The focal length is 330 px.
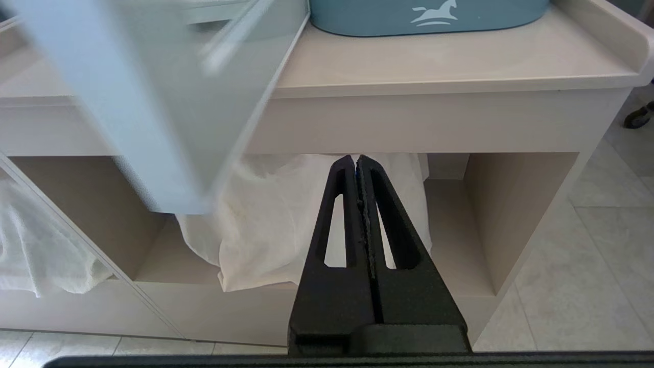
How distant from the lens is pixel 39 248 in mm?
784

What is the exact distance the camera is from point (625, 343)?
3.214ft

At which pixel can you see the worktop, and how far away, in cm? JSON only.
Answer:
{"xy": [459, 66], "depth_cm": 36.2}

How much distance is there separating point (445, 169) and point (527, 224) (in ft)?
1.211

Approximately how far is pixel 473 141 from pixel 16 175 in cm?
70.1

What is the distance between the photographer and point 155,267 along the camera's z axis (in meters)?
0.805

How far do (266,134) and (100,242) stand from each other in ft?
1.680

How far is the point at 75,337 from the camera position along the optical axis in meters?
1.108

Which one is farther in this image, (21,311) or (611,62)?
(21,311)

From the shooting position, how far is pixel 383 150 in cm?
42.1

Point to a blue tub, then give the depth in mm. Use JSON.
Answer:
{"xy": [357, 20], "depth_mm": 422}

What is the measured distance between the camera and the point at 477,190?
796mm

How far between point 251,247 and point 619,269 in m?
1.251

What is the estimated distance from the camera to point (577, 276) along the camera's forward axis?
44.06 inches

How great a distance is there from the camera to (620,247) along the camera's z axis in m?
1.174

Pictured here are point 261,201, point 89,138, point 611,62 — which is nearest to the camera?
point 611,62

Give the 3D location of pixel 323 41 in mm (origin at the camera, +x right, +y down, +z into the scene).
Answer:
(-5, -189, 439)

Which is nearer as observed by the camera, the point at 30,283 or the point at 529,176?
the point at 529,176

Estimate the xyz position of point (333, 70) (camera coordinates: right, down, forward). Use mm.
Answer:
(8, -130, 380)
